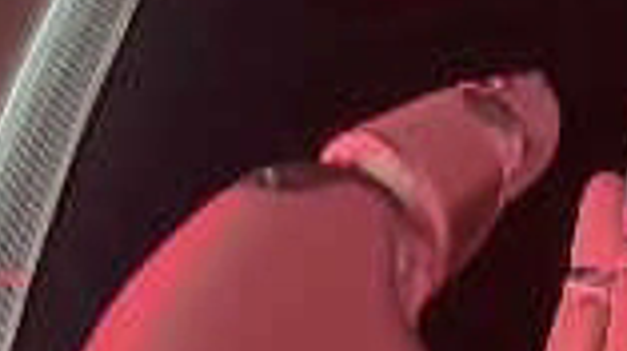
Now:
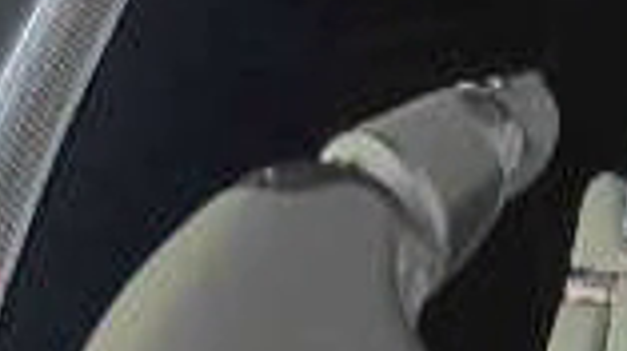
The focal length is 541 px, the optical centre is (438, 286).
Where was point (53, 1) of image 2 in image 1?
[64, 4]
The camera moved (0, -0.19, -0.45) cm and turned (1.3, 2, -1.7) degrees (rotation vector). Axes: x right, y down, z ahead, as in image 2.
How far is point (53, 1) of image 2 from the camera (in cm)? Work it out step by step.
In image 1: (64, 4)
Lens distortion: too large to triangulate
Depth ≈ 134.3 cm
